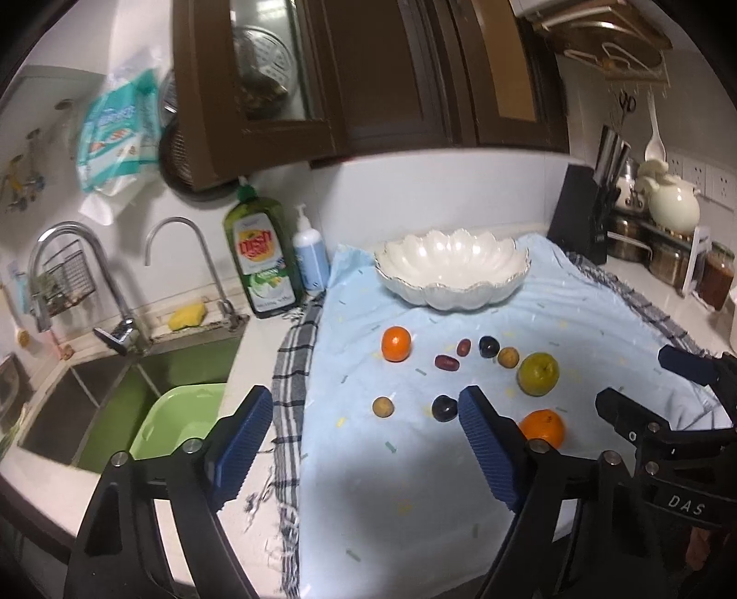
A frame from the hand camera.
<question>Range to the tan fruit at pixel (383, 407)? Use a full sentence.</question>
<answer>From where the picture was taken, the tan fruit at pixel (383, 407) is about 28.9 centimeters away.</answer>
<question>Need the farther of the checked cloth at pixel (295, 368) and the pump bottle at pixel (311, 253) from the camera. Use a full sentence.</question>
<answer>Comparing the checked cloth at pixel (295, 368) with the pump bottle at pixel (311, 253), the object at greater depth is the pump bottle.</answer>
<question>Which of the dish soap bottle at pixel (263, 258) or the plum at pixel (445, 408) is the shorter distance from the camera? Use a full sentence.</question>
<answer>Between the plum at pixel (445, 408) and the dish soap bottle at pixel (263, 258), the nearer to the camera turns out to be the plum.</answer>
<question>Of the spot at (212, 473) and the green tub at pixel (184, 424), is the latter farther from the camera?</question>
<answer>Yes</answer>
